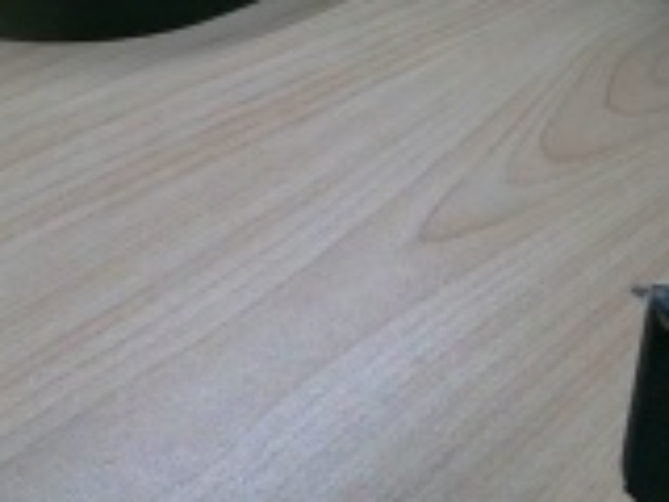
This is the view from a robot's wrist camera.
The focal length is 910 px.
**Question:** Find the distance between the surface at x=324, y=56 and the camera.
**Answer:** Maybe 0.24 m.

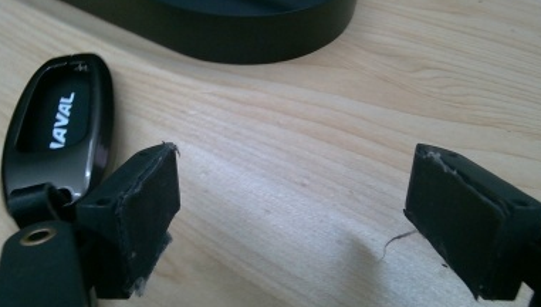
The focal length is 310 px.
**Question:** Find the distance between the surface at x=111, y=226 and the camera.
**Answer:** Maybe 0.06 m.

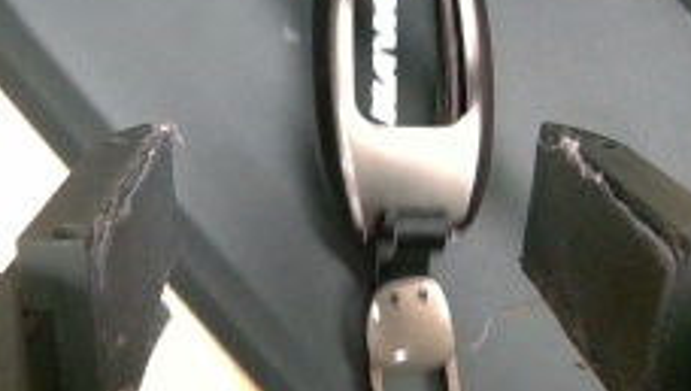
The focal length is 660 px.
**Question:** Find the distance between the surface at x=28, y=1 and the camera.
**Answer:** Maybe 0.15 m.

